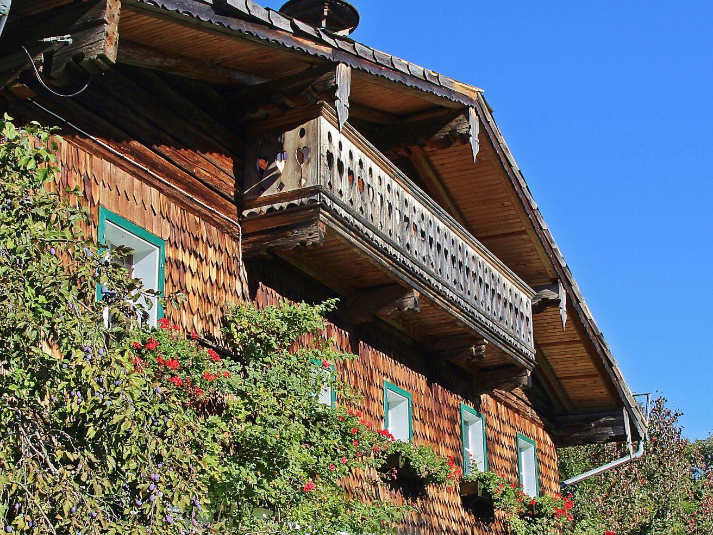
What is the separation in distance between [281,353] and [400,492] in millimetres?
3735

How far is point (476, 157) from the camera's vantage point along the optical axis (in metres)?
14.1

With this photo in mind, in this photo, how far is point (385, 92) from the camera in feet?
40.3

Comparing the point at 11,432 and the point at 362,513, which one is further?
the point at 362,513

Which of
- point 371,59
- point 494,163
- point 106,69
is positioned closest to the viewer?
point 106,69

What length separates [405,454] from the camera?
1187 cm

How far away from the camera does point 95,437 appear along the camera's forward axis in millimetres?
5135

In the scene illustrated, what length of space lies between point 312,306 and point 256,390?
1.58 meters

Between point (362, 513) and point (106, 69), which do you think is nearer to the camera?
point (106, 69)

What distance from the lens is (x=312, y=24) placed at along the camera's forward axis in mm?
22200

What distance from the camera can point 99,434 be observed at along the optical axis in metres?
5.15

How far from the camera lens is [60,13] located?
296 inches

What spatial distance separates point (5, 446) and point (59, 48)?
3409 mm

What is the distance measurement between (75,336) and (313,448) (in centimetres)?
398

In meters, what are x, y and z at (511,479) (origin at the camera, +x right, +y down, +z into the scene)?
(2.32, 3.19, 16.26)

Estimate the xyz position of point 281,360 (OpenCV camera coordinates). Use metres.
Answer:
(-0.64, 0.79, 9.16)

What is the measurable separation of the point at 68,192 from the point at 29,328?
104 cm

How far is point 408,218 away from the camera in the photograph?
11.8 m

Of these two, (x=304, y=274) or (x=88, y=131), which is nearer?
(x=88, y=131)

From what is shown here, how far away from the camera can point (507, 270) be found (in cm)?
1476

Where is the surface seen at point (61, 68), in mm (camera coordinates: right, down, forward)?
(-2016, -1356, 7319)

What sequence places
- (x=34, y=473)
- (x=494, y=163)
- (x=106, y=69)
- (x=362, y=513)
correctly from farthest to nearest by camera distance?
1. (x=494, y=163)
2. (x=362, y=513)
3. (x=106, y=69)
4. (x=34, y=473)

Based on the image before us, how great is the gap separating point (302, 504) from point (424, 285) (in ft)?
14.2
